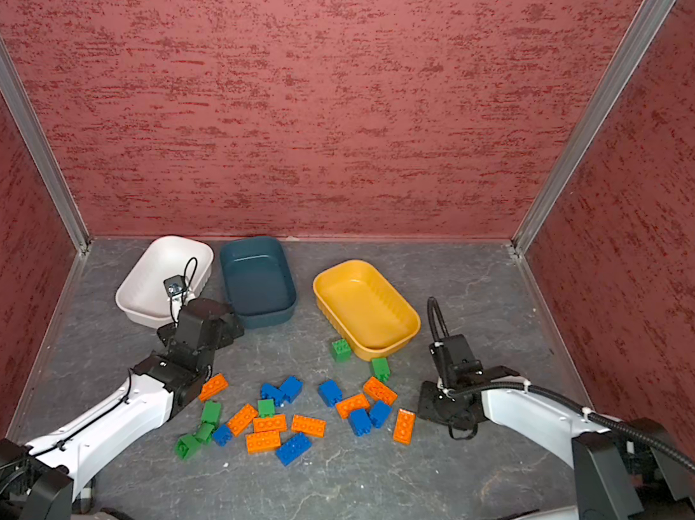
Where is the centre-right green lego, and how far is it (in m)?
(381, 366), 0.969 m
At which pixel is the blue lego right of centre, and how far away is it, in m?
(330, 390), 0.971 m
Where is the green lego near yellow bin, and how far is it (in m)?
(342, 352), 0.985 m
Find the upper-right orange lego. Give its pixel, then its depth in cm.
(373, 386), 95.5 cm
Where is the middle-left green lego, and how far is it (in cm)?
(201, 434), 88.9 cm
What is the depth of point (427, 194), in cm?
115.1
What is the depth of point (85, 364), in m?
1.002
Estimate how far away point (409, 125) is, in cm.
99.6
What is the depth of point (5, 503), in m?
0.464
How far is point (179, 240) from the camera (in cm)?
116.0
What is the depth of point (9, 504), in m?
0.466
